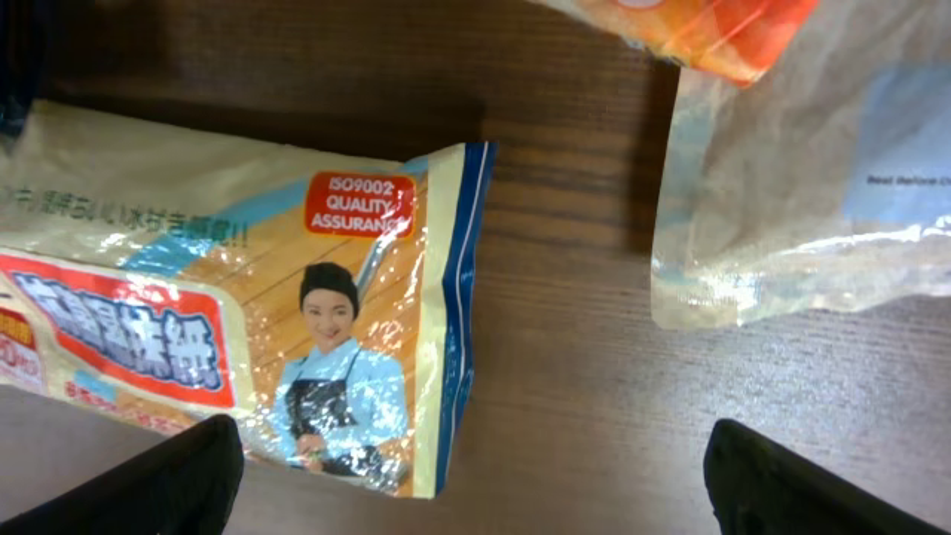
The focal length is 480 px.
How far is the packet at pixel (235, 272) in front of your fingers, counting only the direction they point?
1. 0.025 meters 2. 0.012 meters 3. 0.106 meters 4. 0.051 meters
4.
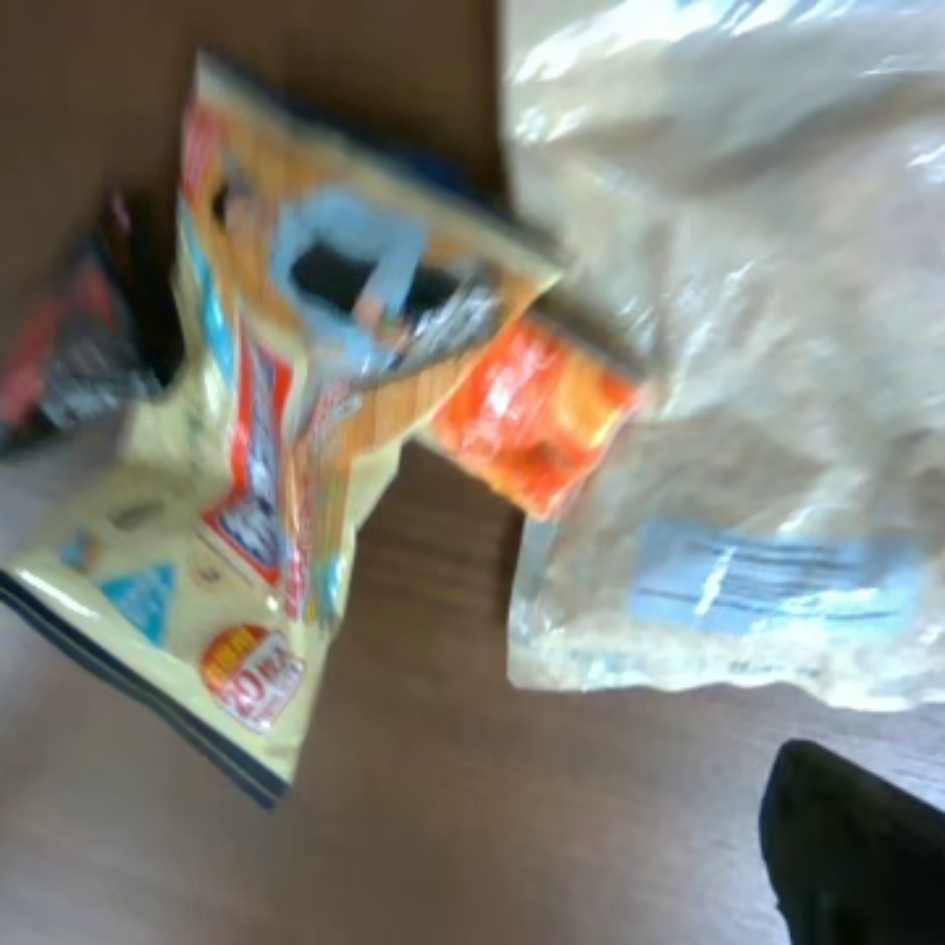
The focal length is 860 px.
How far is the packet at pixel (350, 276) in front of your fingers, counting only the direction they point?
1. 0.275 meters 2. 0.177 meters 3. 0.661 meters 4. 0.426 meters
2.
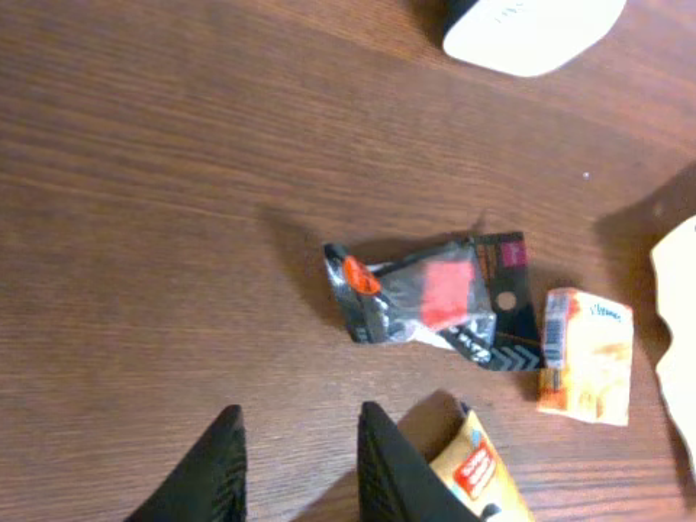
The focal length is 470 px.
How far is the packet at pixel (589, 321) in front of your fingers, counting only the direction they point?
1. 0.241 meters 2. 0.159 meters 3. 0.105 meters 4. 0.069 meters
2.
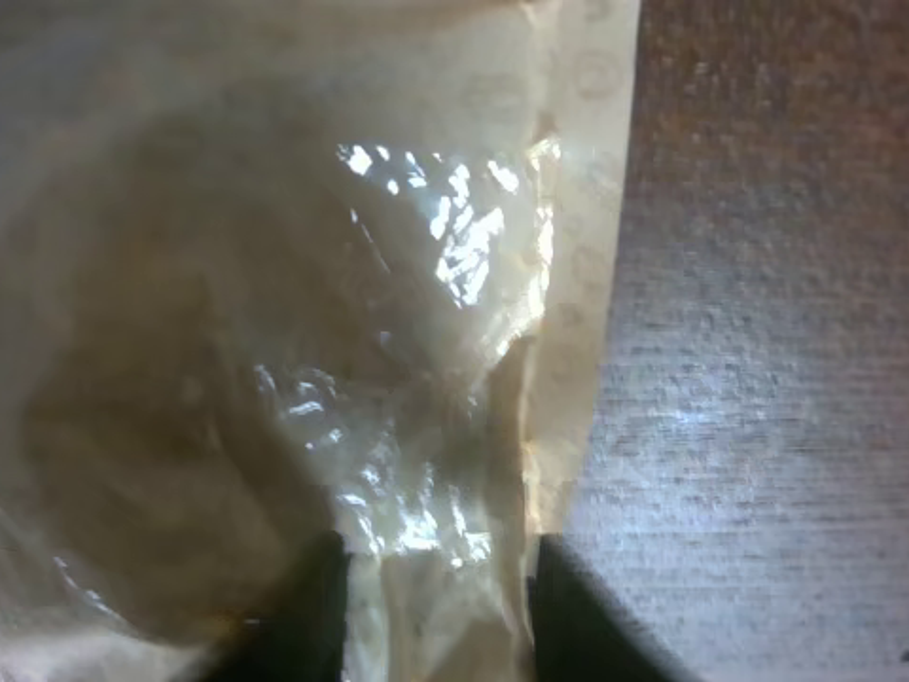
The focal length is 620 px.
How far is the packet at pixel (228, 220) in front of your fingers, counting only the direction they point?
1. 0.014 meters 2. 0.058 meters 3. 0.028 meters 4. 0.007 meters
3.
